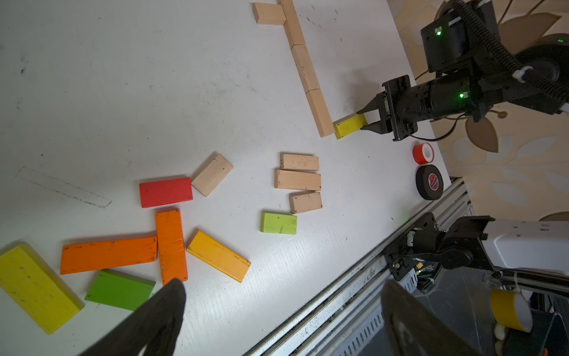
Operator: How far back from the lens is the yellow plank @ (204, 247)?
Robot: 0.272 meters
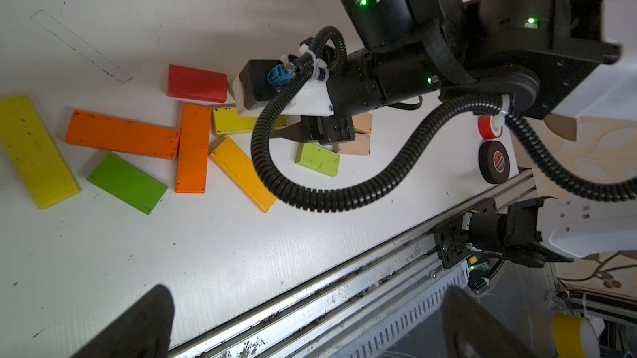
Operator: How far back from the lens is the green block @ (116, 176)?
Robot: 0.250 meters
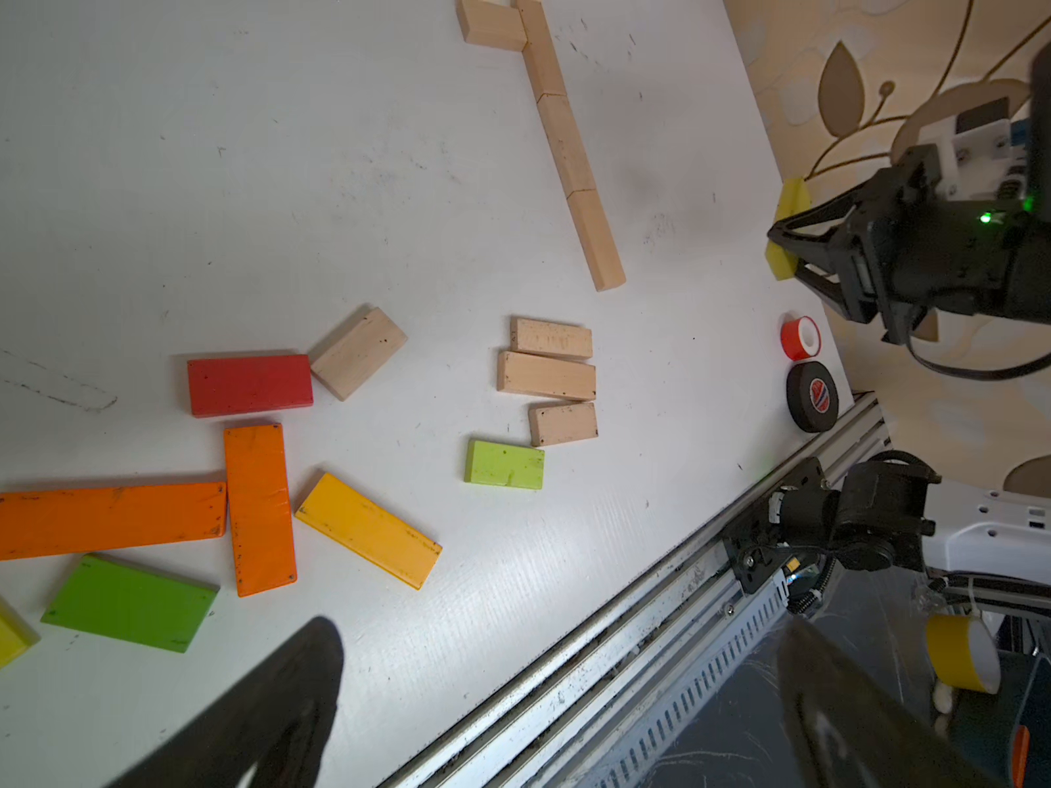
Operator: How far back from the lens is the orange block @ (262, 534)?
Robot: 0.250 meters
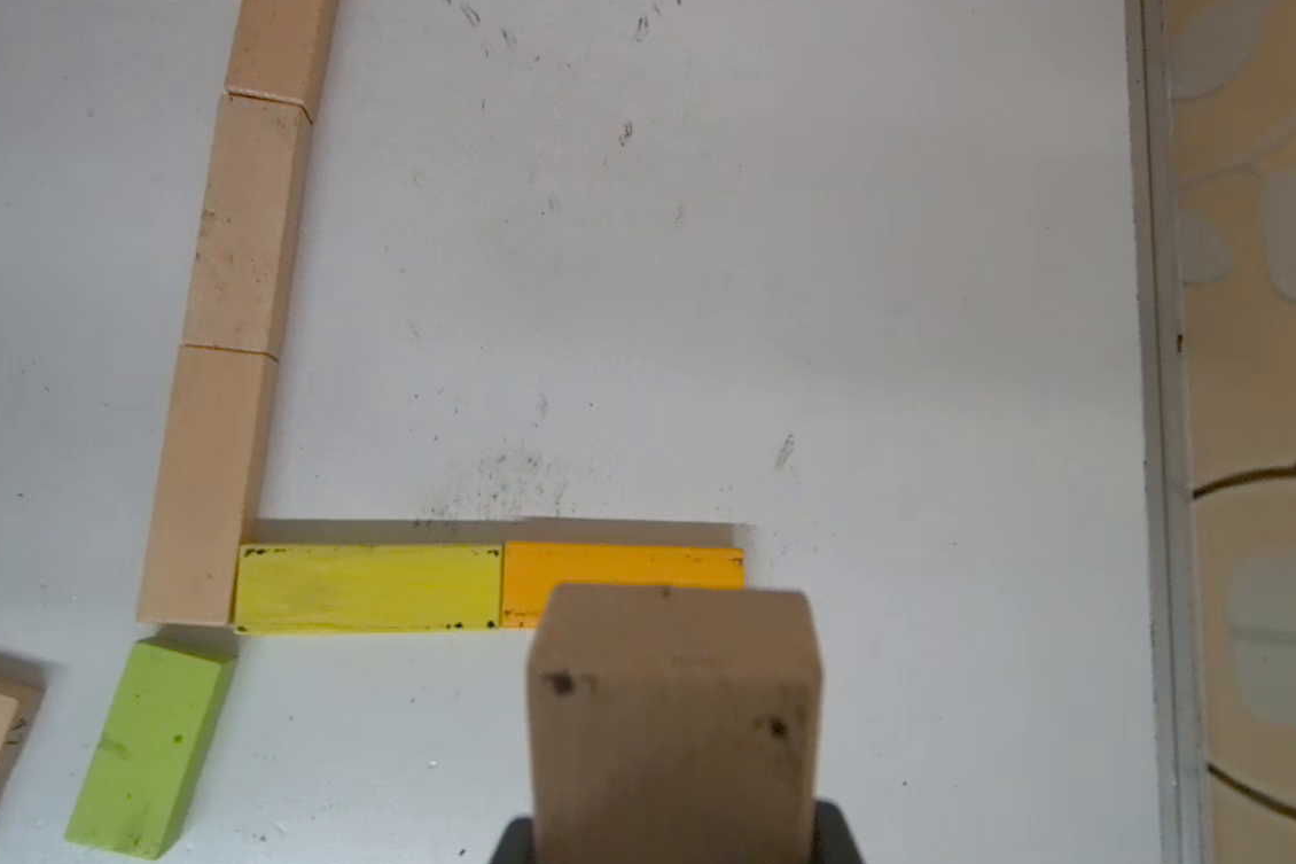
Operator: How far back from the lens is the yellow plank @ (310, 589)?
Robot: 0.276 meters
